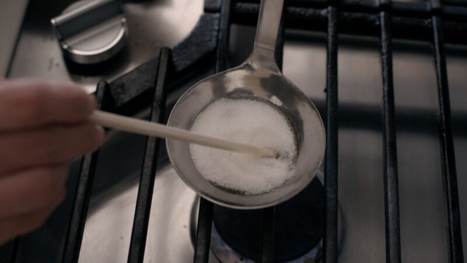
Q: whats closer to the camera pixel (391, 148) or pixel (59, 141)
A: pixel (59, 141)
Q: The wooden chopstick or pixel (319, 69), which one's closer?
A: wooden chopstick
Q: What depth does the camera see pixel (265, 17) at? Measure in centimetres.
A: 50
